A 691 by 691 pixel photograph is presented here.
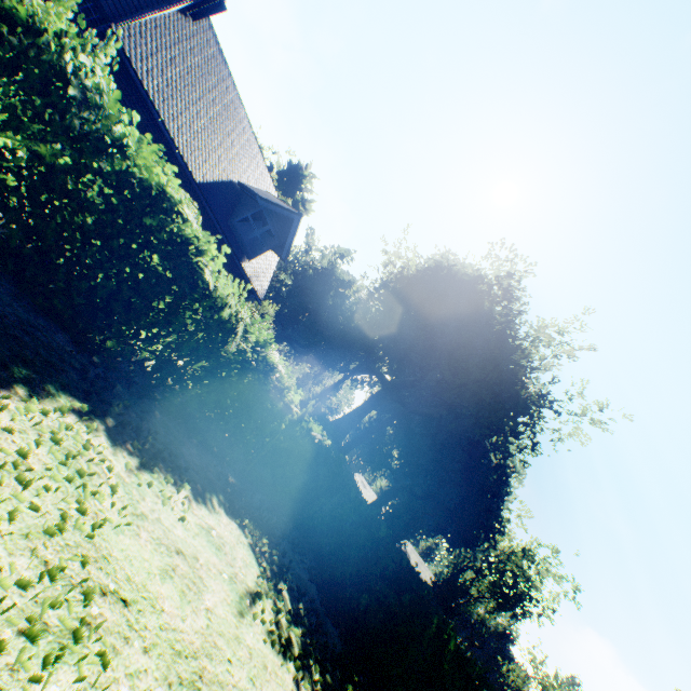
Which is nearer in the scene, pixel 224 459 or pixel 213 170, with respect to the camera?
pixel 224 459

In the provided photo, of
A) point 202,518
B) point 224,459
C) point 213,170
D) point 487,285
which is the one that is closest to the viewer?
point 202,518

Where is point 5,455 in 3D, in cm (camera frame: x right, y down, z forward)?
(-266, 86, 271)

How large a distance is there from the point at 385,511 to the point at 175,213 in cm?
1872

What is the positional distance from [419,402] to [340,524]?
2031cm

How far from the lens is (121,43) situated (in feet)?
12.8

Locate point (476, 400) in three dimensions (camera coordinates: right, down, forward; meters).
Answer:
(14.17, 5.89, 37.31)

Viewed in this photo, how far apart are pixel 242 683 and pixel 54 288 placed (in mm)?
5053

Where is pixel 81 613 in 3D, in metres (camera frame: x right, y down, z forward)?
(-1.87, 1.90, 2.45)

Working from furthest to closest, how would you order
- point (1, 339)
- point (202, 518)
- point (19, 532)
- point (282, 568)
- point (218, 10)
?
point (218, 10)
point (282, 568)
point (202, 518)
point (1, 339)
point (19, 532)

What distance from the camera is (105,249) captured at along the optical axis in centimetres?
468

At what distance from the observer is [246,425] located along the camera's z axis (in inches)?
307

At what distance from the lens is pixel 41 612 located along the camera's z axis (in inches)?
87.0

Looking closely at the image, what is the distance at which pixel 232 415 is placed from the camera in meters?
7.40

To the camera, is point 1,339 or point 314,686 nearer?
point 1,339

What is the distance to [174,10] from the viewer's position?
38.2ft

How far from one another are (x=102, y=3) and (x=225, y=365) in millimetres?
11431

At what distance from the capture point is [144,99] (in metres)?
11.0

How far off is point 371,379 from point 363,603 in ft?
135

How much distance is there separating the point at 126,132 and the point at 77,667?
206 inches

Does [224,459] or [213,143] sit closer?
[224,459]

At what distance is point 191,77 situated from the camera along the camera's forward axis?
43.5 feet

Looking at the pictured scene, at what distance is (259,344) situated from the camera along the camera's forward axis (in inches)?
269
